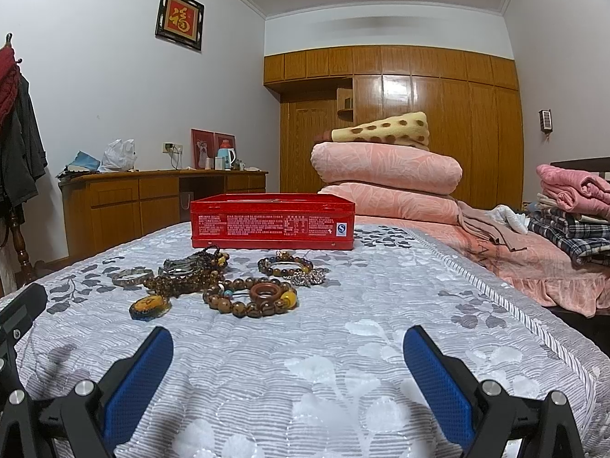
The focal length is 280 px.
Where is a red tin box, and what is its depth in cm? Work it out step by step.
Location: (281, 220)
Opposite edges: (190, 220), (354, 222)
Size in pixels = √((354 − 190)² + (222 − 220)²) = 164 px
True size ≈ 24.0 cm
Distance = focal length × true size ÷ size in pixels = 280 × 24.0 ÷ 164 = 41.0 cm
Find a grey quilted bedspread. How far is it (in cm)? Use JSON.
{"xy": [293, 429], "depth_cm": 10.3}
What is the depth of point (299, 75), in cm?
338.7
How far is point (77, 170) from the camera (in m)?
1.288
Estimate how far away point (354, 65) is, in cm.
306.1
